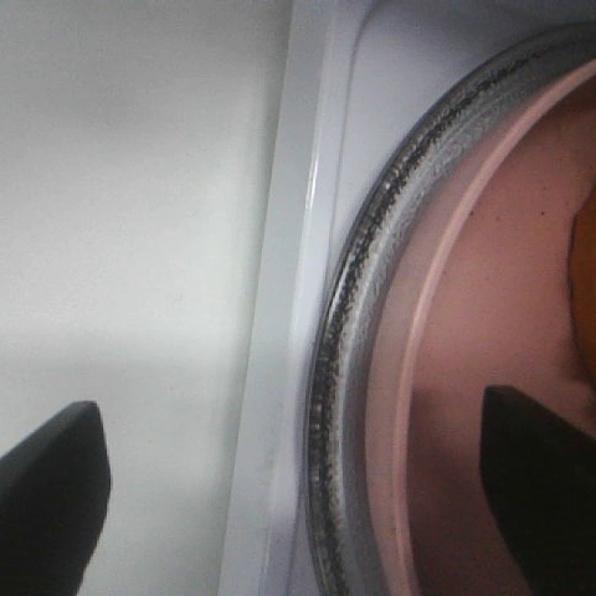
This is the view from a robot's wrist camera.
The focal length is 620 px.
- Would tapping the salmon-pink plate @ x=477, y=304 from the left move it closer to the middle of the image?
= no
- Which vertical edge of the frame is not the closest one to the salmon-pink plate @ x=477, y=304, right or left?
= left
